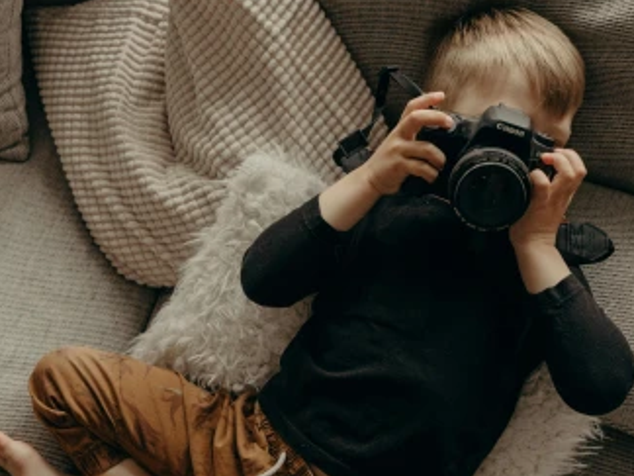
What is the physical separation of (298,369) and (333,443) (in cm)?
10

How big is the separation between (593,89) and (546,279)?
0.25 meters

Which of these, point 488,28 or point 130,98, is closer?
point 488,28

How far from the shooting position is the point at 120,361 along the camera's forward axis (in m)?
1.08

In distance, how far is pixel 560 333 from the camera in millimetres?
947

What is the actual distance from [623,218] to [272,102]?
1.46 feet

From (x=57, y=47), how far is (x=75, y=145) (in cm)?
14

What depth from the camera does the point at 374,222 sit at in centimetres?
104

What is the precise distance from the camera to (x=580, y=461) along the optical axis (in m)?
1.12

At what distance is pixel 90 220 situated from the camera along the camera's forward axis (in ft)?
3.96

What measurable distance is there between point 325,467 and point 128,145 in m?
0.49

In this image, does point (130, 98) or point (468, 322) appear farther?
point (130, 98)

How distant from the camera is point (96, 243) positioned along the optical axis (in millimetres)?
1226

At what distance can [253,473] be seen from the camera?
102 cm

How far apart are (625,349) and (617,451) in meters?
0.21

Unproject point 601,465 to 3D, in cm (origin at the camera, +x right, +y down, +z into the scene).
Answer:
(35, 28, 111)

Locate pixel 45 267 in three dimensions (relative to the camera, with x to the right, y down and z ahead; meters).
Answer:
(-0.37, 0.04, 1.20)

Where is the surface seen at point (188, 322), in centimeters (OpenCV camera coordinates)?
(-16, 10, 107)

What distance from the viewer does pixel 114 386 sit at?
105cm

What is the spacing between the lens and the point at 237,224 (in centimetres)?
107
